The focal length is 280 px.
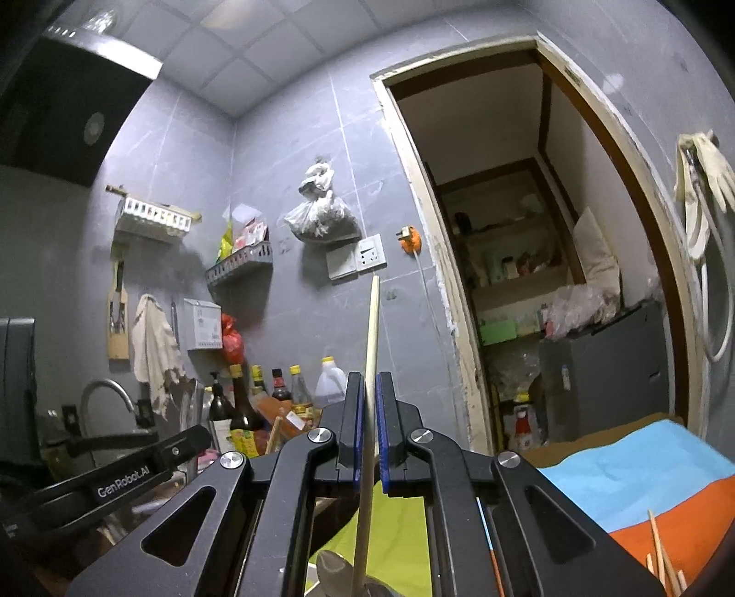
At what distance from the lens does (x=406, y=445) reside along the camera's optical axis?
0.075 m

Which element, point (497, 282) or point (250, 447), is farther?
point (497, 282)

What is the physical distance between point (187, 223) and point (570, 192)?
6.536 feet

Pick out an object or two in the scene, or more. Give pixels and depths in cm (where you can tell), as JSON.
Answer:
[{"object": "open doorway", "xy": [528, 257], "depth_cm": 170.8}, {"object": "lime-green caddy", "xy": [400, 542], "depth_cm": 23.0}, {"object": "metal spoon", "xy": [334, 572]}, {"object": "pale wooden chopstick", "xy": [371, 349]}]

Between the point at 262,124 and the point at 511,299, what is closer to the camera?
the point at 262,124

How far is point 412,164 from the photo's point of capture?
739mm

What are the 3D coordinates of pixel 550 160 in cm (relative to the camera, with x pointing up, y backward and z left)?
(98.9, -141.5, -125.9)

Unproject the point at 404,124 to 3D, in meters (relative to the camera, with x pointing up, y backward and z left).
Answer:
(0.606, -0.795, -0.134)

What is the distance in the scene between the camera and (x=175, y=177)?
2.689 feet

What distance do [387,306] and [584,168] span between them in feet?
4.399

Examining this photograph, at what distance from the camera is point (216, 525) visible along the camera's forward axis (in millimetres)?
41

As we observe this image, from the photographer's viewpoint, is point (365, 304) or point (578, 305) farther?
point (578, 305)

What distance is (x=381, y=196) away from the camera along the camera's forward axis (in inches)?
30.01

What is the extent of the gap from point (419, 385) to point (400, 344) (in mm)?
114

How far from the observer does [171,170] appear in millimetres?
806

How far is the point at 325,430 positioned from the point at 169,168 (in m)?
1.173

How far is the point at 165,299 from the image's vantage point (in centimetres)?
73.0

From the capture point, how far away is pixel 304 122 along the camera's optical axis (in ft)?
3.072
